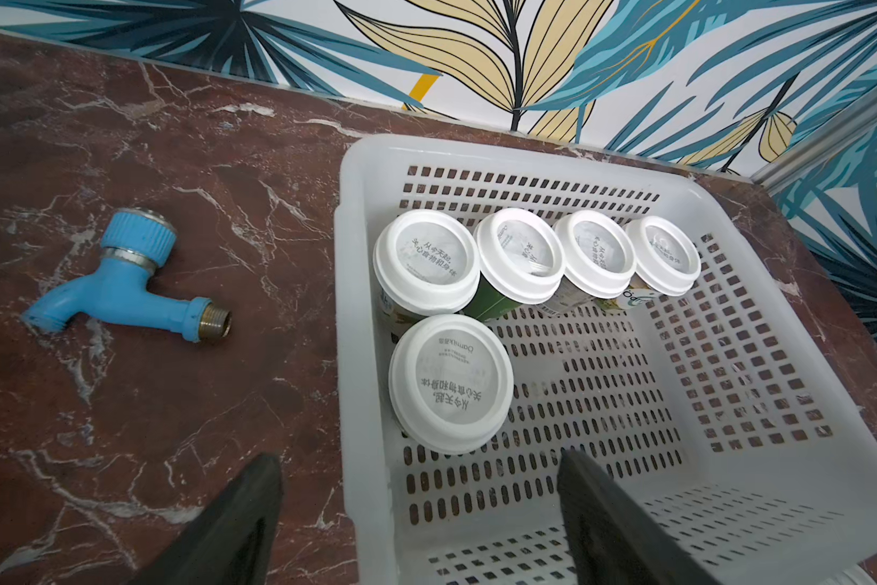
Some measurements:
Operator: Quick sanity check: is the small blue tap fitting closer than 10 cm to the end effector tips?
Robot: No
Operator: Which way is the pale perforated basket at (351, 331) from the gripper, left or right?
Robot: Pretty sure it's left.
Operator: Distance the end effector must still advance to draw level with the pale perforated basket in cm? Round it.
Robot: Estimated 8 cm.
